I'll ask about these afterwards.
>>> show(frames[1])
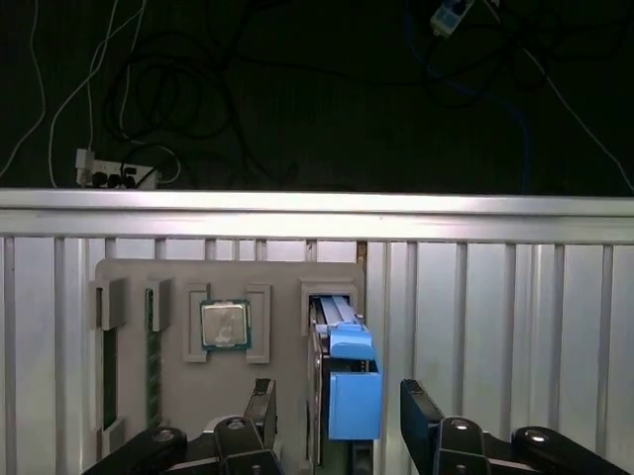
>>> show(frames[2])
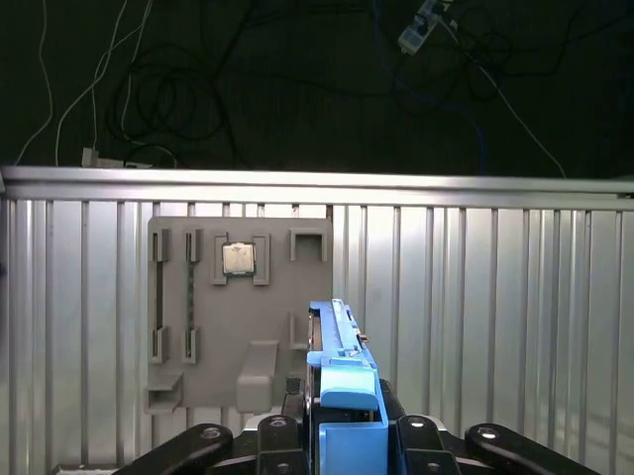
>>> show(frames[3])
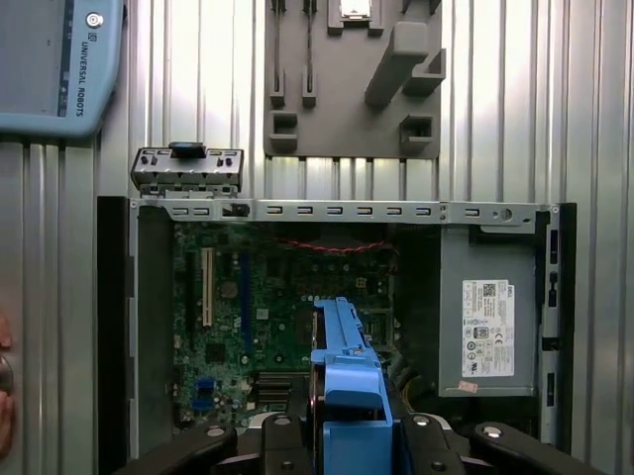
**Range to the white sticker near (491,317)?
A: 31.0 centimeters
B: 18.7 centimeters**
A

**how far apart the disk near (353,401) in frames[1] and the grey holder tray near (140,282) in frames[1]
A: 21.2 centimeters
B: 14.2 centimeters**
A

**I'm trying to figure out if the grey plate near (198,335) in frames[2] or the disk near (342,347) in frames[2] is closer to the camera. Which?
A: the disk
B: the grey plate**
A

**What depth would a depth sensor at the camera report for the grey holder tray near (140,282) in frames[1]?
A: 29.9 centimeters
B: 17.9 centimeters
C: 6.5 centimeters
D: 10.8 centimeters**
A

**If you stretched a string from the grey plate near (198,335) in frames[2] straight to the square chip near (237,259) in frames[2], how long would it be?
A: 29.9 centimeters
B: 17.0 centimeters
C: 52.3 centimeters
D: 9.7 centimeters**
D

